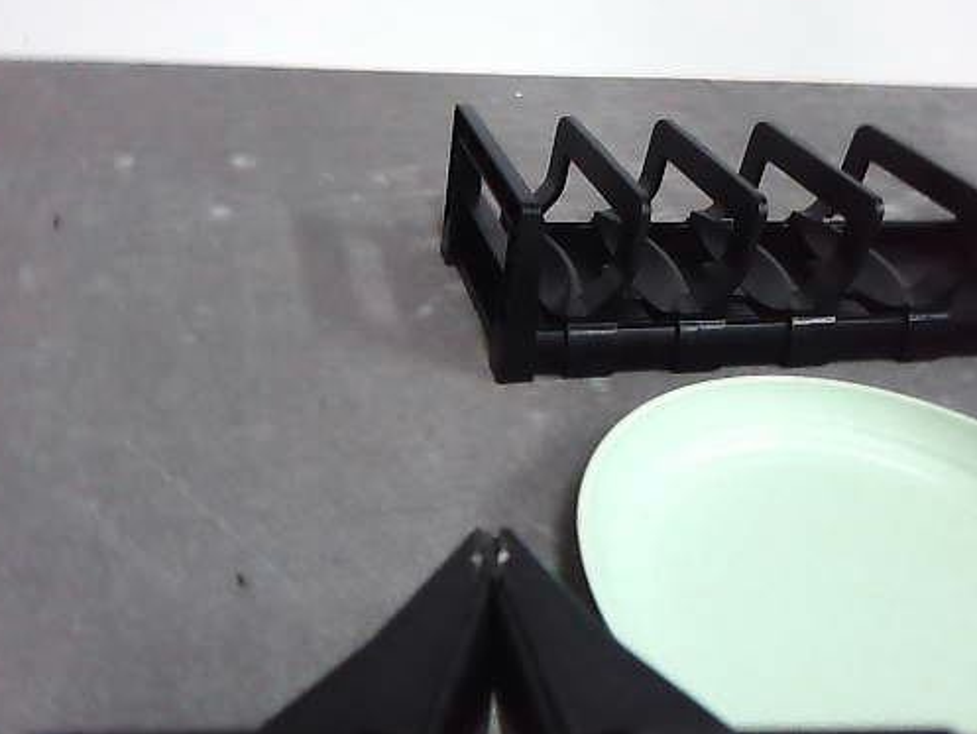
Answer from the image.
I want to touch the green plate at [832, 567]. How should I move, in my own frame? Write numbers in words. -> eleven centimetres right, nine centimetres down, fourteen centimetres forward
